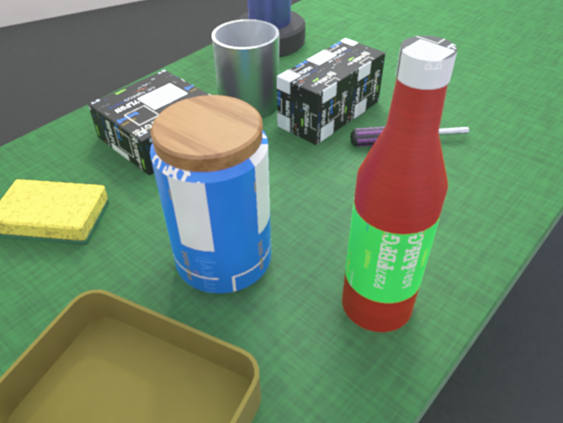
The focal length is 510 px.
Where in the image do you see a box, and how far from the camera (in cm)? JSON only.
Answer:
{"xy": [329, 89], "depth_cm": 57.1}

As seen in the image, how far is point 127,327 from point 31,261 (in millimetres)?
133

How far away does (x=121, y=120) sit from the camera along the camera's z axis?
563 mm

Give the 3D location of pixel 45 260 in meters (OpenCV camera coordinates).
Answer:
(-0.225, 0.047, 0.477)

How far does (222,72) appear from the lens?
612 mm

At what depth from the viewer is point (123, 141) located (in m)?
0.57

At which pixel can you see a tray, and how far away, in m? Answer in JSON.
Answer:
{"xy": [124, 391], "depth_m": 0.378}

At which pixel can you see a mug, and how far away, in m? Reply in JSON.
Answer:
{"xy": [247, 64], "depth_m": 0.594}

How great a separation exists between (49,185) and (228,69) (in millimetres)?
242

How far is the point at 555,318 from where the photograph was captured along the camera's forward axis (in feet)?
4.36

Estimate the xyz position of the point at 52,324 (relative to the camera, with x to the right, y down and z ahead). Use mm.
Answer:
(-174, 86, 381)

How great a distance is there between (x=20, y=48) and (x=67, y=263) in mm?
2459

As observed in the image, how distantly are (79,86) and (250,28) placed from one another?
1.82m

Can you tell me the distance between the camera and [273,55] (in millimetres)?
606

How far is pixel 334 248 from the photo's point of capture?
1.595 ft

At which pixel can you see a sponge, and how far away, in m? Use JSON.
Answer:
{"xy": [49, 212], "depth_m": 0.489}

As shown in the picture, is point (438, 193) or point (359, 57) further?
point (359, 57)

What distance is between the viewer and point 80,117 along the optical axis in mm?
656

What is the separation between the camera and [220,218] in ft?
1.25

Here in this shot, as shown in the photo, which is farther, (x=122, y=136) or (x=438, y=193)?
(x=122, y=136)
